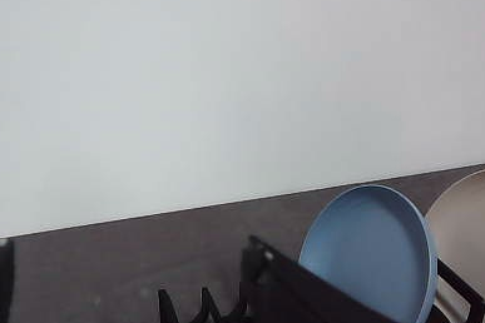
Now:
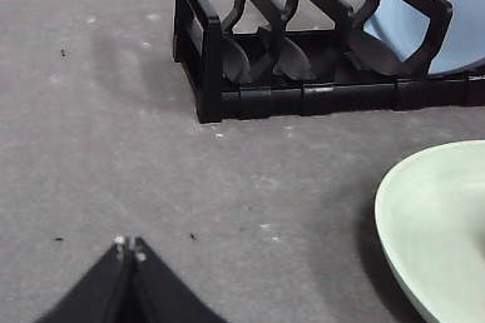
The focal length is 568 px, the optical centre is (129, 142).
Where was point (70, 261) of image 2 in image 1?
out of view
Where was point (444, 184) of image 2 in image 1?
out of view
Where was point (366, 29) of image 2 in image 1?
hidden
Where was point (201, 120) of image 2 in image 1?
out of view
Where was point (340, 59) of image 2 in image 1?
out of view
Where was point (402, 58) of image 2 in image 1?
out of view
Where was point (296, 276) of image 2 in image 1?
out of view
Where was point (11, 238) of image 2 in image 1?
out of view
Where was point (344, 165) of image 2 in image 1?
out of view
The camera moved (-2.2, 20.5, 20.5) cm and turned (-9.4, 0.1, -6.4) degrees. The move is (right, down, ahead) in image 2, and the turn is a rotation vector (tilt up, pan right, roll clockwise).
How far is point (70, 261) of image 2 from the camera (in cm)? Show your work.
Same point in image 1: out of view, so can't triangulate
Estimated depth: about 29.4 cm
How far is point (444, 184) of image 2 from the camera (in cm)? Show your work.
Same point in image 1: out of view, so can't triangulate
Estimated depth: about 32.8 cm
